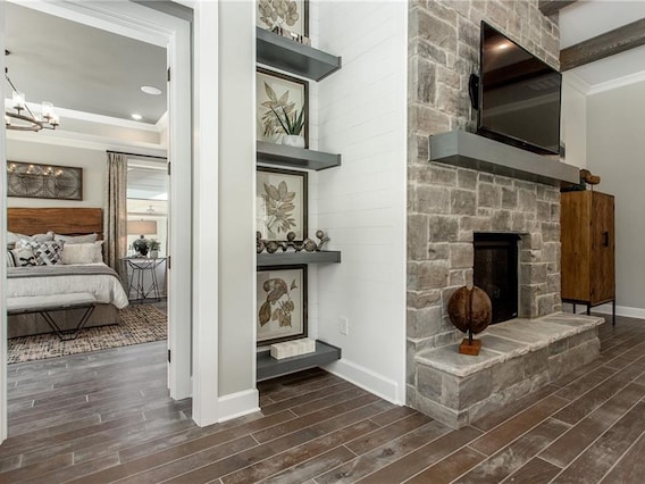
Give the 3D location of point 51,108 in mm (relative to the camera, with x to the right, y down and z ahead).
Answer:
(-2915, -1439, 4146)

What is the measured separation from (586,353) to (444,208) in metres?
1.78

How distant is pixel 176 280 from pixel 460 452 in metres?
1.85

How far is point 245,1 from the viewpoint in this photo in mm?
2176

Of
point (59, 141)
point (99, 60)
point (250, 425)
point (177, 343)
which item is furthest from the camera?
point (59, 141)

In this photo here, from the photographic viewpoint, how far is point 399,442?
5.94 ft

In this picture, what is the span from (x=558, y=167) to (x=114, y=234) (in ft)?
20.6

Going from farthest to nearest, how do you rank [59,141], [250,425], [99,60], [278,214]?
[59,141], [99,60], [278,214], [250,425]

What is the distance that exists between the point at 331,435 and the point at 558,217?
2797 mm

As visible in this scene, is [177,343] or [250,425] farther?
[177,343]

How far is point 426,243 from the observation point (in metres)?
2.20

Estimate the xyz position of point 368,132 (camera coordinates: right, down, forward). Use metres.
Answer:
(0.31, -0.74, 2.52)

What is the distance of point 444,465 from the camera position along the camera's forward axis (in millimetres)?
1621

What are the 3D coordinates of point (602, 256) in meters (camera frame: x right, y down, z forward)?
(3.13, 0.16, 4.04)

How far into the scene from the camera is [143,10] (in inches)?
85.9

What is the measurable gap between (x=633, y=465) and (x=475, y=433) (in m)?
0.65

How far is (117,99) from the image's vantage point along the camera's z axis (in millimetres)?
5212

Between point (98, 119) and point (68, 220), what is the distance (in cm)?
163

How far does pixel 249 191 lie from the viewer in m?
2.19

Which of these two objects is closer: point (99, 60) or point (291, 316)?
point (291, 316)

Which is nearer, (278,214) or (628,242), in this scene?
(278,214)

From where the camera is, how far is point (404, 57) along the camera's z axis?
2249mm

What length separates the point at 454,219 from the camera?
237 cm
